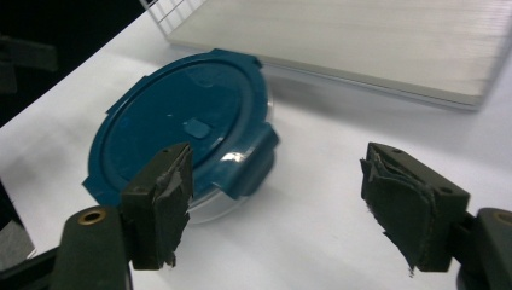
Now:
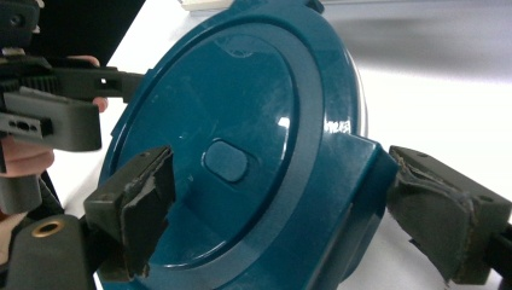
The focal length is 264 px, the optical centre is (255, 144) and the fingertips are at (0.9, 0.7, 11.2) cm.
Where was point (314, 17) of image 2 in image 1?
[255, 69]
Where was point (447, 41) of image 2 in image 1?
[324, 99]
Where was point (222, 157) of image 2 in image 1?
[195, 127]
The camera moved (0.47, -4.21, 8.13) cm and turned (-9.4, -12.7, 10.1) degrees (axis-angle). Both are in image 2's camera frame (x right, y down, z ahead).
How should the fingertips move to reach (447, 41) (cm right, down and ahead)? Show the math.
In image 1: (324, 99)
Lens distortion: small
Without the rotation = (324, 99) rotated by (9.4, 12.7, -10.1) degrees = (382, 28)
Disparity in x = 382 - 447 = -65 px
Pixels from centre = 382 - 255 = 127 px
Depth = (focal length × move right - pixels from centre × move ahead) / disparity = (264 × 0.47 - 127 × 8.13) / (-65) = (124.08 - 1032.51) / (-65) = -908.43 / (-65) = 14.0 cm
Right of the camera = (x - centre x) × depth / focal length = (447 - 255) × 14.0 / 264 = 10.2 cm
Down from the camera = (y - centre y) × depth / focal length = (41 - 144) × 14.0 / 264 = -5.5 cm
Offset = (right, down, depth) - fingertips = (10.2, -5.5, 14.0) - (0.9, 0.7, 11.2) = (9.3, -6.2, 2.8) cm
Between the fingers? no
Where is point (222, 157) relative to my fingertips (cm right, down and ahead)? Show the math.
In image 1: (195, 127)
Lens distortion: small
Without the rotation = (195, 127) rotated by (9.4, 12.7, -10.1) degrees = (248, 89)
Disparity in y = 89 - 157 = -68 px
Pixels from centre = 89 - 144 = -55 px
Depth = (focal length × move down - pixels from centre × move ahead) / disparity = (264 × (-4.21) - (-55) × 8.13) / (-68) = (-1111.44 - (-447.15)) / (-68) = -664.29 / (-68) = 9.8 cm
Right of the camera = (x - centre x) × depth / focal length = (222 - 255) × 9.8 / 264 = -1.2 cm
Down from the camera = (y - centre y) × depth / focal length = (157 - 144) × 9.8 / 264 = 0.5 cm
Offset = (right, down, depth) - fingertips = (-1.2, 0.5, 9.8) - (0.9, 0.7, 11.2) = (-2.1, -0.2, -1.4) cm
Between the fingers? maybe
